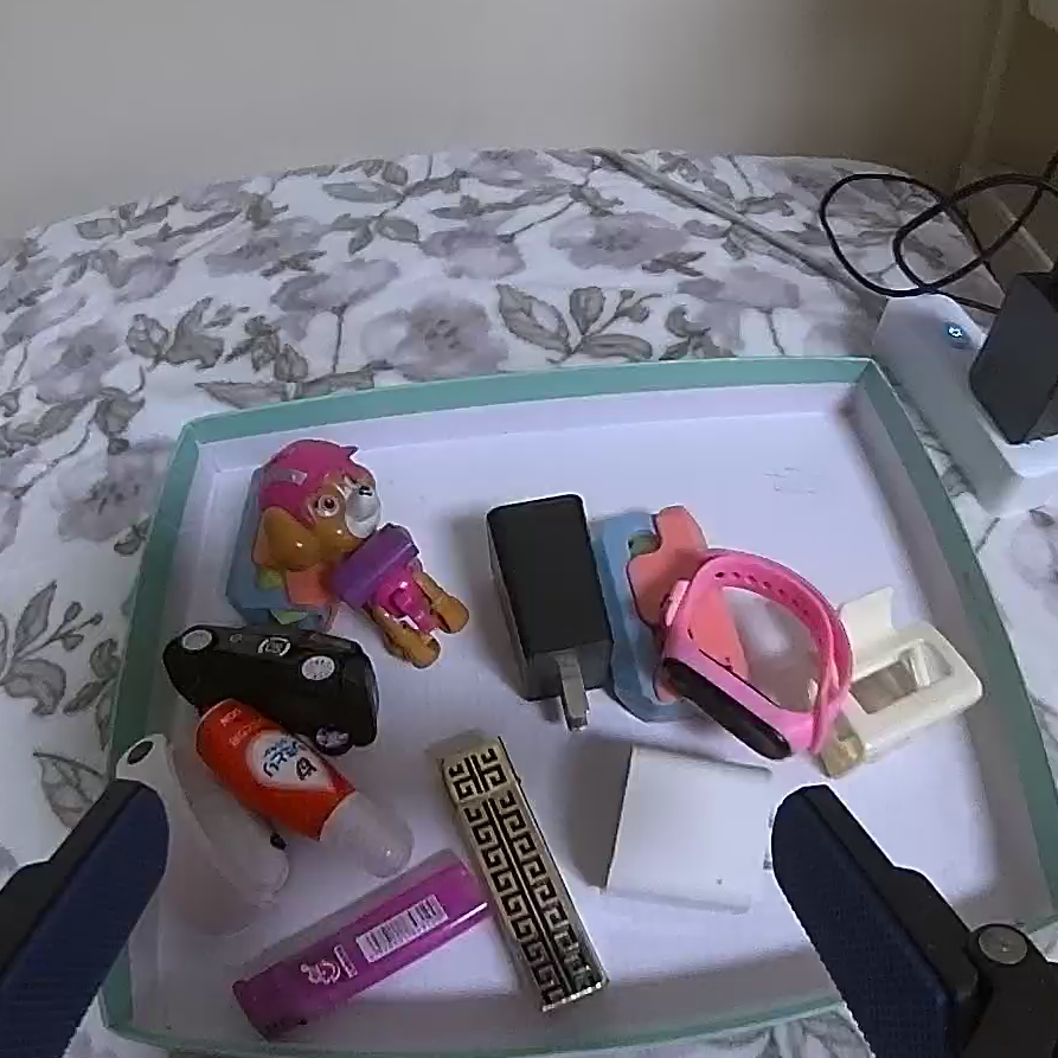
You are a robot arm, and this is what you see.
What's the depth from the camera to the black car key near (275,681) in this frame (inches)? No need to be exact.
9 in.
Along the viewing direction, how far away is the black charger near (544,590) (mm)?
210 mm.
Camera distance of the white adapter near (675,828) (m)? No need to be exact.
0.18 m.
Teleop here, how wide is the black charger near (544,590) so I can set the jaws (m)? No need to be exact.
0.03 m.
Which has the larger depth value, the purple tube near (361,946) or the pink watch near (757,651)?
The pink watch.
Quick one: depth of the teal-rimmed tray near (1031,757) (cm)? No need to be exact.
18 cm.
